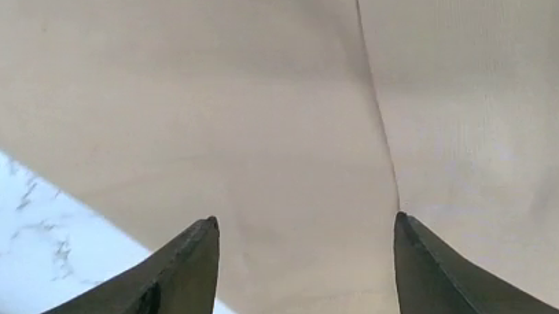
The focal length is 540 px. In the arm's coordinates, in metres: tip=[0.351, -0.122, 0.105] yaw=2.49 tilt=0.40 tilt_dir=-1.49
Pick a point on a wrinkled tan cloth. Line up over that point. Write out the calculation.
Wrinkled tan cloth: pixel (297, 36)
Going straight down, the gripper lands at: (367, 88)
Offset right in the picture ≈ -0.030 m
Offset up in the picture ≈ 0.020 m
Picture right, in the arm's axes = (cos(yaw), sin(yaw)) = (cos(2.49), sin(2.49)) = (-0.795, 0.606)
Picture up, in the arm's axes = (-sin(yaw), cos(yaw)) = (-0.606, -0.795)
Move = offset right × picture right + offset up × picture up = -0.030 × (-0.795, 0.606) + 0.020 × (-0.606, -0.795) = (0.012, -0.034) m
Goal = tip + move = (0.351, -0.122) + (0.012, -0.034) = (0.363, -0.156) m
Length of the move = √(0.012² + (-0.034)²) = 0.036 m
Already lined up (within 0.02 m)? 0.036 ≥ 0.02, so no
